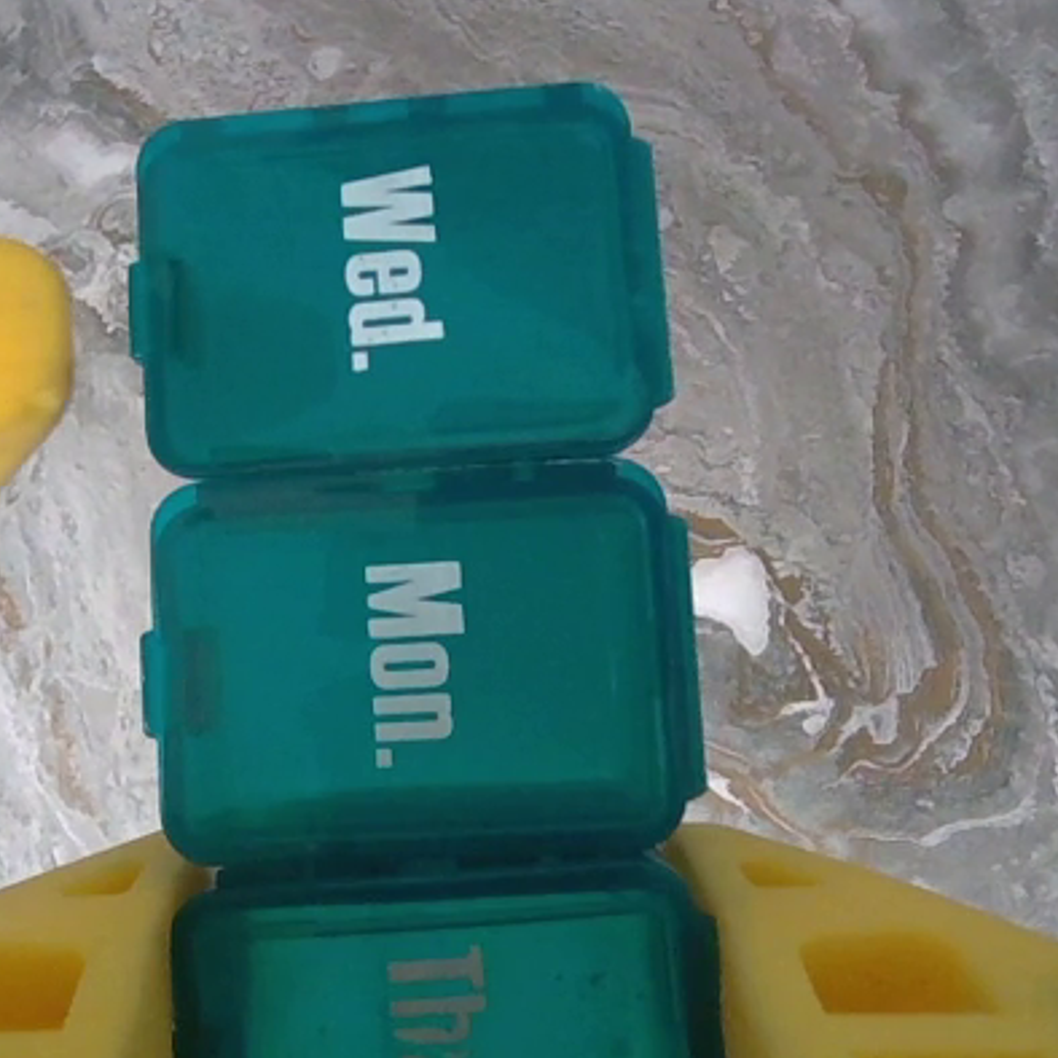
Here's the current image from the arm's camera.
The object referred to as the teal pill box @ (385,283) is roughly 0.04 m long.
The breadth of the teal pill box @ (385,283) is about 0.03 m.
In camera coordinates, the teal pill box @ (385,283) has a depth of 0.08 m.
